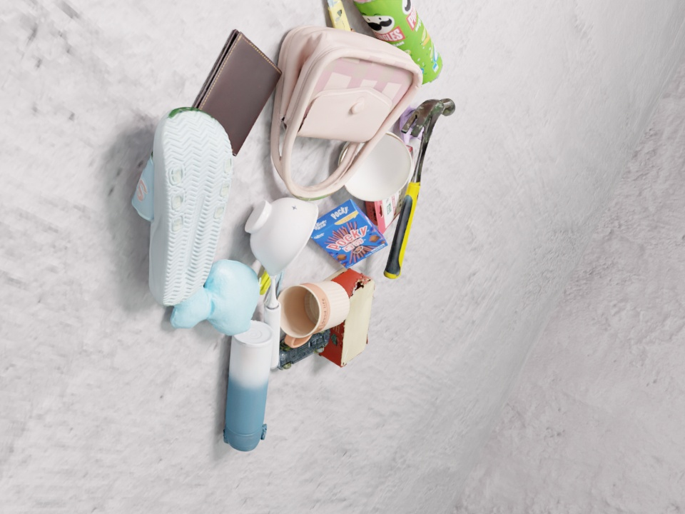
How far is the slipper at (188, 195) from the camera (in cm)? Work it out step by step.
Edges: (200, 111), (157, 302)
True size parallel to the image plane ≈ 22.2 cm
Size in pixels = sqrt((200 - 157)^2 + (302 - 111)^2) = 196 px
Focal length ≈ 650 px
Distance = focal length * true size / size in pixels = 650 * 22.2 / 196 = 73.6 cm
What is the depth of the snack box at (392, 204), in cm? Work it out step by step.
Edges: (413, 147), (366, 215)
True size parallel to the image plane ≈ 14.3 cm
Size in pixels = sqrt((413 - 366)^2 + (215 - 147)^2) = 83 px
Distance = focal length * true size / size in pixels = 650 * 14.3 / 83 = 112.0 cm
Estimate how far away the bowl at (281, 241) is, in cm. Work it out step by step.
Edges: (278, 198), (278, 274)
True size parallel to the image plane ≈ 10.4 cm
Size in pixels = 274 - 198 = 76 px
Distance = focal length * true size / size in pixels = 650 * 10.4 / 76 = 88.9 cm
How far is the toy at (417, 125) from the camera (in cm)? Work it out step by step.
Edges: (439, 100), (420, 147)
True size parallel to the image plane ≈ 8.9 cm
Size in pixels = sqrt((439 - 420)^2 + (147 - 100)^2) = 51 px
Distance = focal length * true size / size in pixels = 650 * 8.9 / 51 = 113.4 cm
